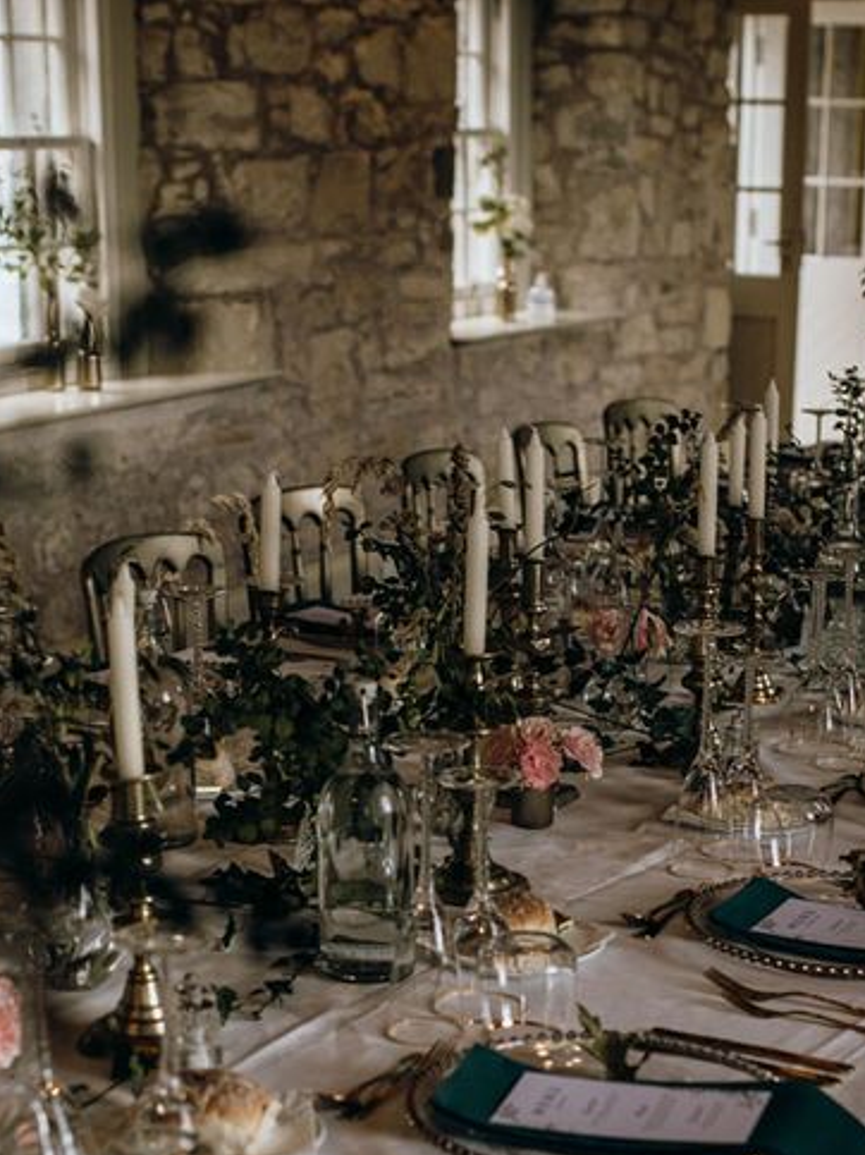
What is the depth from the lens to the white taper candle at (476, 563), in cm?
232.8
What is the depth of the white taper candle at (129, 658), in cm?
191.8
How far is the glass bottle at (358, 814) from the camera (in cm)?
216.4
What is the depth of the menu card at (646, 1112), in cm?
178.6
